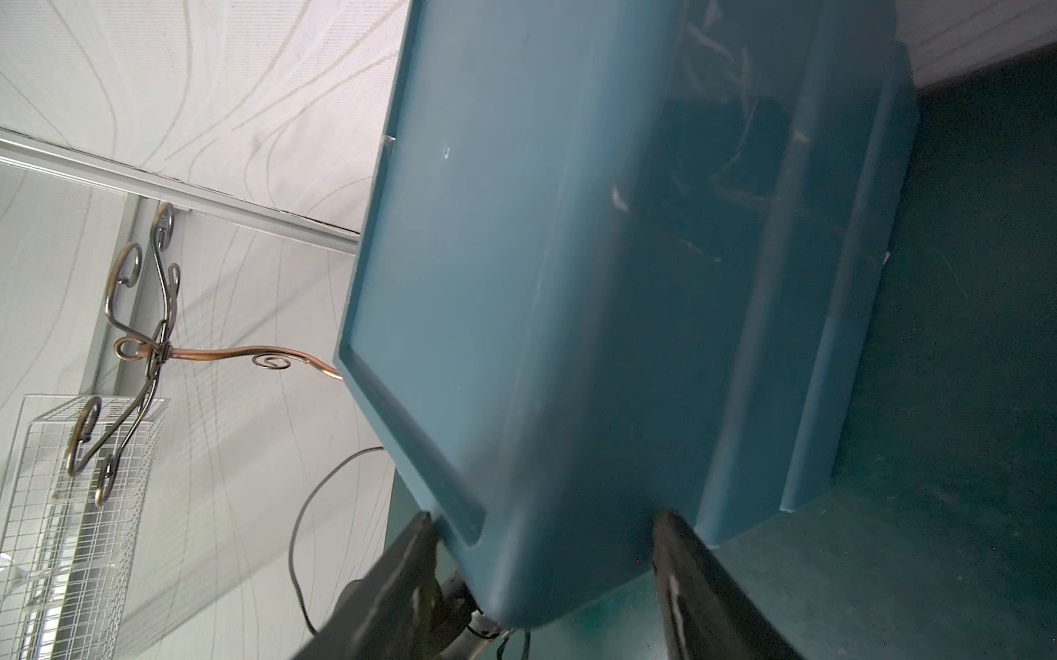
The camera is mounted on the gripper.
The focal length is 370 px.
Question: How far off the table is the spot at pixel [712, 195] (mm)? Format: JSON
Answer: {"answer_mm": 195}

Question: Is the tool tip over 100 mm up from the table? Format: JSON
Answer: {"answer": true}

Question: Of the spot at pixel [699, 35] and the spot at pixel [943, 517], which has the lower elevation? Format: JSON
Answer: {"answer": "spot at pixel [943, 517]"}

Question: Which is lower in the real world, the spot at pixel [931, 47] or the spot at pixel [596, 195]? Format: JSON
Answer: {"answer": "spot at pixel [931, 47]"}

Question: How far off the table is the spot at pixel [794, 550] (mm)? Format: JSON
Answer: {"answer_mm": 0}

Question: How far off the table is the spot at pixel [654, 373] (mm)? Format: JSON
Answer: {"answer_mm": 201}

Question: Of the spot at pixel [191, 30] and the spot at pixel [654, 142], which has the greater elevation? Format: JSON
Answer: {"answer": "spot at pixel [191, 30]"}

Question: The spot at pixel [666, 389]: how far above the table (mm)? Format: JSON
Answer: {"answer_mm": 194}

